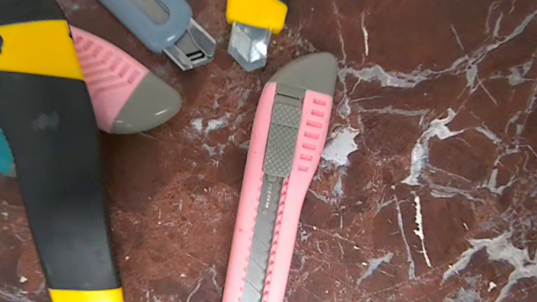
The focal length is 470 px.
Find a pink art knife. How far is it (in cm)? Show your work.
Pixel: (291, 120)
Endpoints: (236, 223), (296, 236)
Apparent span = √((296 - 236)² + (236 - 223)²) = 61 px
Actual span ≈ 2.9 cm
Depth = focal length × actual span / apparent span = 470 × 2.9 / 61 = 22.3 cm
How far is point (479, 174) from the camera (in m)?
0.236
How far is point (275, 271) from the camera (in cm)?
21.9
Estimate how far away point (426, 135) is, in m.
0.236
